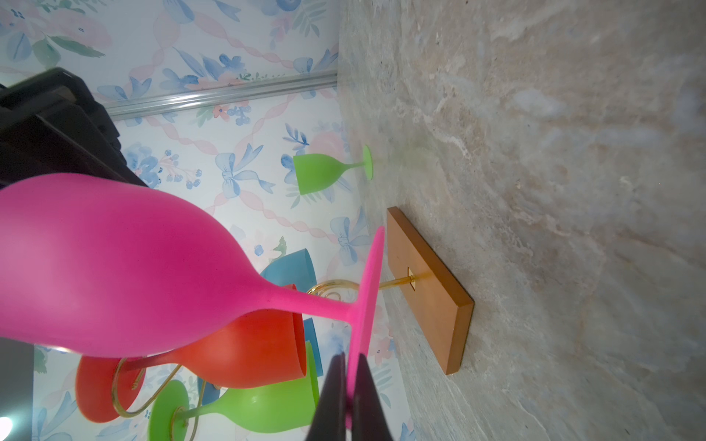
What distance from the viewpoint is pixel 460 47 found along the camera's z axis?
0.673ft

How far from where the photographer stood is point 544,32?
0.14 m

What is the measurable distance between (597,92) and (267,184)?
753 millimetres

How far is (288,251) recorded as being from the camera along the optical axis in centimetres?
73.9

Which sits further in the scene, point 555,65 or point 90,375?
point 90,375

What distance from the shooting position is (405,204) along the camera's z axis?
0.39m

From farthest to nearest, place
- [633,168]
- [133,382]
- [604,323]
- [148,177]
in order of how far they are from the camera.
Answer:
[148,177]
[133,382]
[604,323]
[633,168]

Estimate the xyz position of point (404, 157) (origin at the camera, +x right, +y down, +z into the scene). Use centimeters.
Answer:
(8.4, -9.5, 36.3)

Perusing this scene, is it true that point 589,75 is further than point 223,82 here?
No

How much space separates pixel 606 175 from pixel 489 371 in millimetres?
207

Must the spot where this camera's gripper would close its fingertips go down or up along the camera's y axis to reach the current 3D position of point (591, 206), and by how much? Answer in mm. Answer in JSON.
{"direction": "up", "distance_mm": 61}

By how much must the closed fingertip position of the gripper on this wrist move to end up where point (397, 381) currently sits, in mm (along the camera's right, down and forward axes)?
(138, 344, 582)

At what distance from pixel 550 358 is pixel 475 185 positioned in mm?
132

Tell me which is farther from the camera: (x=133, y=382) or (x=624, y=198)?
(x=133, y=382)

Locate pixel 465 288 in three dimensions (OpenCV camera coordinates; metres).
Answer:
(0.127, 0.062, 0.267)

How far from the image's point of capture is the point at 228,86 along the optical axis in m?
0.79

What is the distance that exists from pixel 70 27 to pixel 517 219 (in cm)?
91.4

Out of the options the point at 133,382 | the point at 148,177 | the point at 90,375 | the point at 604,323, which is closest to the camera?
the point at 604,323

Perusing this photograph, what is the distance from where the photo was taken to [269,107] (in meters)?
0.82

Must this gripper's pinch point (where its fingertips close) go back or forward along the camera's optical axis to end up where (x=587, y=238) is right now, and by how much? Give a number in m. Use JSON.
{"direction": "forward", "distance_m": 0.042}

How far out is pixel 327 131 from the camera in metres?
0.82

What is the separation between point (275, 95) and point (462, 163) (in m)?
0.78

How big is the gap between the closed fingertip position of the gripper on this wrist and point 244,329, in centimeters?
14.3

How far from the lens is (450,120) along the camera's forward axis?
23.7 cm

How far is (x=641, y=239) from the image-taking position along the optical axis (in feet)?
0.37

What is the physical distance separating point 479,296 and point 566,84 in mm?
177

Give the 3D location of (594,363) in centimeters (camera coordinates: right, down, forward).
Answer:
(14.6, 7.5, 14.5)
